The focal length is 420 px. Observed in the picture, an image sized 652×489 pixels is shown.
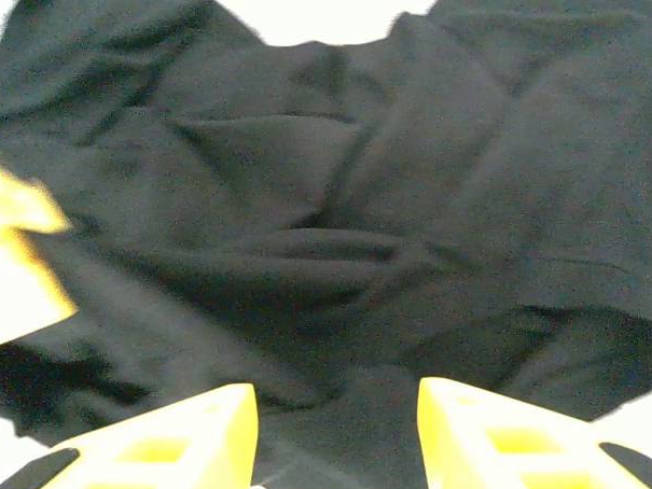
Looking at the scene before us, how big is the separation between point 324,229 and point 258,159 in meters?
0.066

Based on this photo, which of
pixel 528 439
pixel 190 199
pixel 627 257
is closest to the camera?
pixel 528 439

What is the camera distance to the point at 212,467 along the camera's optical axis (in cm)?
6.4

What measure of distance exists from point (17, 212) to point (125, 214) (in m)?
0.183

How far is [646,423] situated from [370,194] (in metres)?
0.187

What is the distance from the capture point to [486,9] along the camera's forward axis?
0.269m

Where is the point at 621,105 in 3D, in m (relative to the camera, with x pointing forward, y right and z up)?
(0.228, 0.164, 0.078)

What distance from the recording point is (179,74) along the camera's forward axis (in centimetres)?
31.7

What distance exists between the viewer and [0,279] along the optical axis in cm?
10.3

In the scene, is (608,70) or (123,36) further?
(123,36)

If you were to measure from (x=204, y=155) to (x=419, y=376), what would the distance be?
197mm

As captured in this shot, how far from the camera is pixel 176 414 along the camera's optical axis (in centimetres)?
7.6

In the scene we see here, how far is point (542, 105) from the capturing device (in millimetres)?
233

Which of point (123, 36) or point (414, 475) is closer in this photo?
point (414, 475)

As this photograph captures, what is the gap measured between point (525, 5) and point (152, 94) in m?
0.266

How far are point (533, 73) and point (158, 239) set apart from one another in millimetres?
256

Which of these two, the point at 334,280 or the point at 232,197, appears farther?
the point at 232,197

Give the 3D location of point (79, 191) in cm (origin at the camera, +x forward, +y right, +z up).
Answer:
(30.9, -18.1, 3.9)

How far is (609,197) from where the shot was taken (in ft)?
0.725

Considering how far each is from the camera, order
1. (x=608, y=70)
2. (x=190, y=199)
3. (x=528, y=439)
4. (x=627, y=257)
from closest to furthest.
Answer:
(x=528, y=439) → (x=627, y=257) → (x=608, y=70) → (x=190, y=199)

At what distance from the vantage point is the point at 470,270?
0.228 m

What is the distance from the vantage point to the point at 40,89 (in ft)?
1.089

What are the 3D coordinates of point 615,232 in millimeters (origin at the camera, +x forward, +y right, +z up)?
(210, 148, 6)
